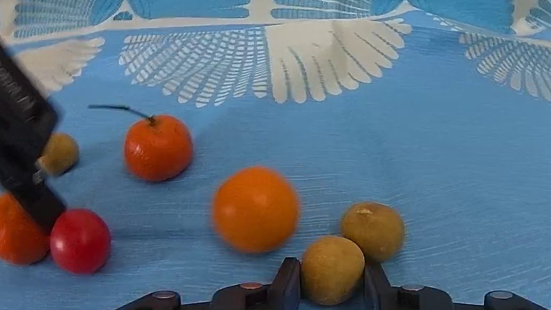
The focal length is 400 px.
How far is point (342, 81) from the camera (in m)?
0.279
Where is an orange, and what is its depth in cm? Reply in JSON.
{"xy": [255, 206], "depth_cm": 15.2}
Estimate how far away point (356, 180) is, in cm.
20.4
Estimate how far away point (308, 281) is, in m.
0.133
